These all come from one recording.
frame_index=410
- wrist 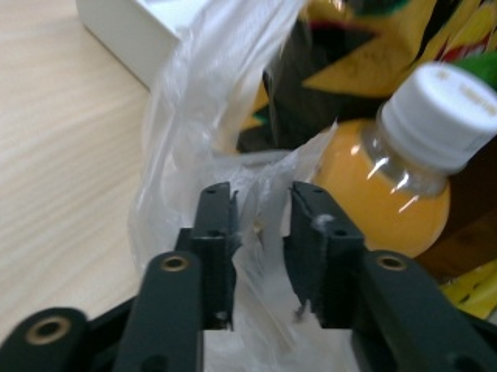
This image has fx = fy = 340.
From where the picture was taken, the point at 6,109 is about 25 centimeters away.
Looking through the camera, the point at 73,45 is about 32 centimeters away.
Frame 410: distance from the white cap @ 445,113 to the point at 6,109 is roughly 29 centimeters
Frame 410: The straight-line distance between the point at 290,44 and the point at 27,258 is 19 centimeters.
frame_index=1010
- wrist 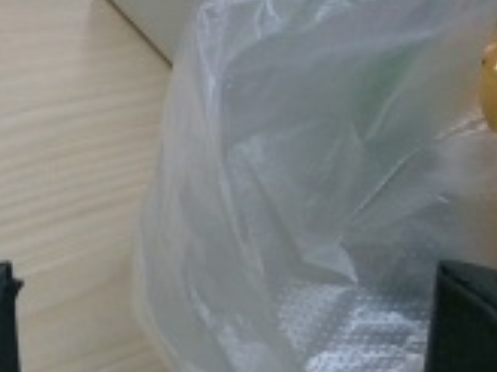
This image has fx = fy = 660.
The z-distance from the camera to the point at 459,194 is 12 centimeters.
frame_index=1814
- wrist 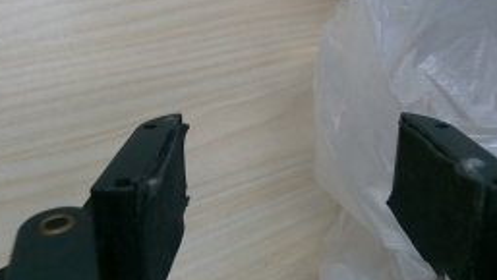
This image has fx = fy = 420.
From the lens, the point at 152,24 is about 25 centimeters away.
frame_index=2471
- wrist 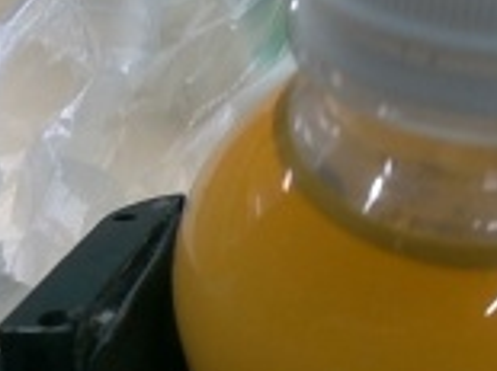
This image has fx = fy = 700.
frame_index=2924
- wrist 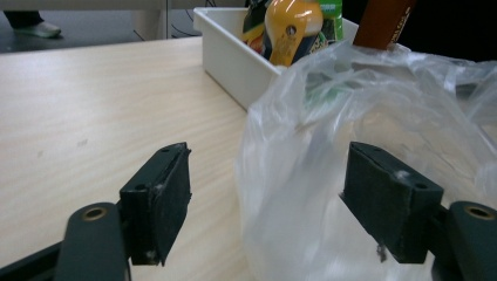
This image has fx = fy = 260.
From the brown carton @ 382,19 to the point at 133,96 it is 35 centimeters.
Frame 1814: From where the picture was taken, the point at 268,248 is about 20 centimeters away.
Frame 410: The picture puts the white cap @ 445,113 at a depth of 9 centimeters.
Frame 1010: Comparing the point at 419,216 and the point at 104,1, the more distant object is the point at 104,1.
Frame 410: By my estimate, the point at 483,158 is 19 centimeters from the camera.
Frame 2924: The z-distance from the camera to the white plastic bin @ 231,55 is 31 centimeters.
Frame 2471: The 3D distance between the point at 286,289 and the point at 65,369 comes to 2 centimeters.
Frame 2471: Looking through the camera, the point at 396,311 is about 6 centimeters away.
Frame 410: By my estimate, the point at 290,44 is 15 centimeters from the camera.
